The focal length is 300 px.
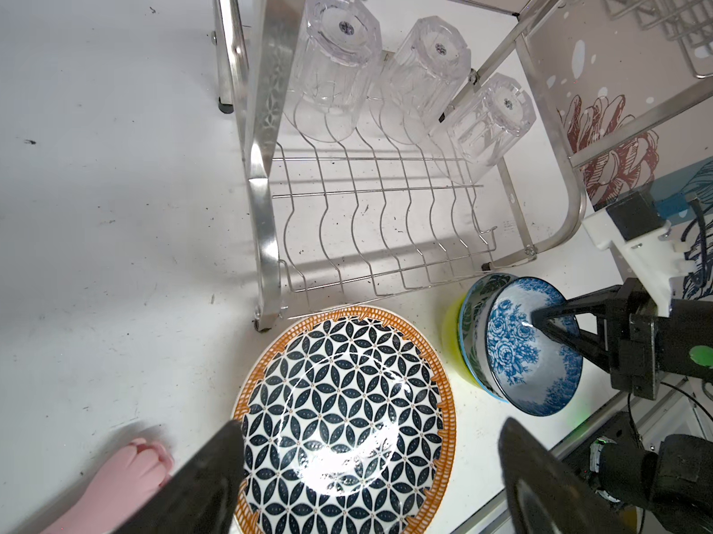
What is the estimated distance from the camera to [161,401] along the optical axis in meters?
0.258

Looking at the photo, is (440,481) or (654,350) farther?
(440,481)

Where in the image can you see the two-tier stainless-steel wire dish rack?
(263, 185)

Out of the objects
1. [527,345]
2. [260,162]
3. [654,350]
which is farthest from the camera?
[527,345]

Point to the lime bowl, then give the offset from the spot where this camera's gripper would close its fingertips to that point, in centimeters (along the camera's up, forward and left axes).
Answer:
(450,337), offset (-2.2, 23.1, -10.0)

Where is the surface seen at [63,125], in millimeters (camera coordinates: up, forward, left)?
(119, 277, 261)

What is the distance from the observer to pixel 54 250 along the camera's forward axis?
0.255 m

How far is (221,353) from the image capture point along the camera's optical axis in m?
0.281

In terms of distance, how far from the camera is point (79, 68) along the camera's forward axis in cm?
29.2

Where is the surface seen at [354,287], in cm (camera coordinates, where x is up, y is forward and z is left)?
(-2.1, 34.2, 0.1)

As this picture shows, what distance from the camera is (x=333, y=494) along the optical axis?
0.893 feet

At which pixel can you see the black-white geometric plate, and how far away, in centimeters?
[341,406], 28.9 centimeters

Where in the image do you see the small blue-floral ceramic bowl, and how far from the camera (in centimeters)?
[526, 361], 31.4 centimeters

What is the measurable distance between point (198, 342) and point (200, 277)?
0.056 meters

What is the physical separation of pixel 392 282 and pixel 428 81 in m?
0.203

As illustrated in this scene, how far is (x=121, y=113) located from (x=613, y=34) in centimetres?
80.5

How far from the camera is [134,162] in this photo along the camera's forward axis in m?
0.291

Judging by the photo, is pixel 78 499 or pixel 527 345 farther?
pixel 527 345

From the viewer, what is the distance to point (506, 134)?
303 millimetres

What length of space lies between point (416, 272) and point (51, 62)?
1.351 ft

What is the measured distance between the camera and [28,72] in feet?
0.909
